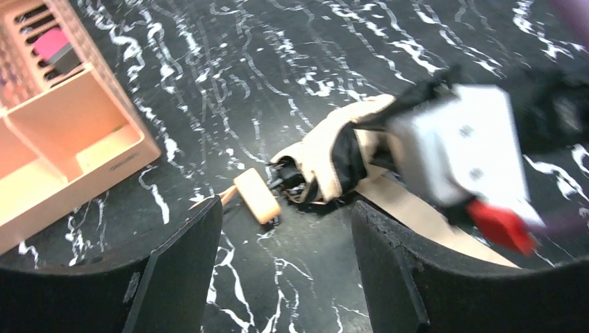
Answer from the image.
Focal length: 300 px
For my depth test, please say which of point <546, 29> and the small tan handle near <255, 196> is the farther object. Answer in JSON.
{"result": "point <546, 29>"}
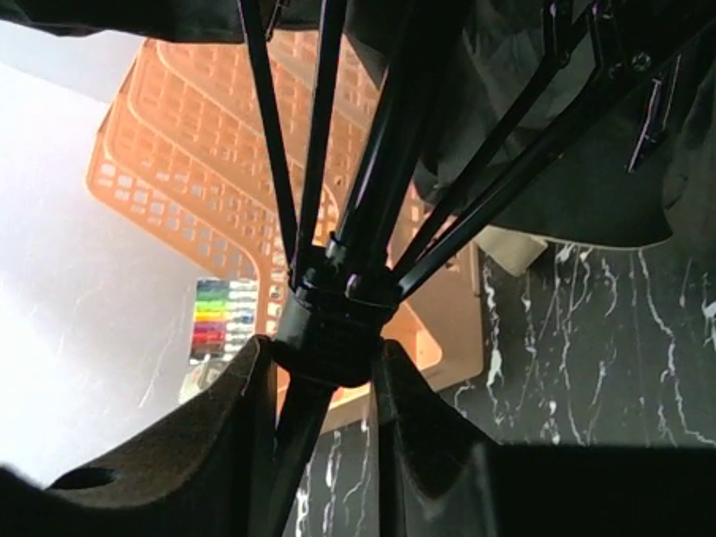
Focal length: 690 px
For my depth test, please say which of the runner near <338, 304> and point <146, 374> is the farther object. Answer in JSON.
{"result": "point <146, 374>"}
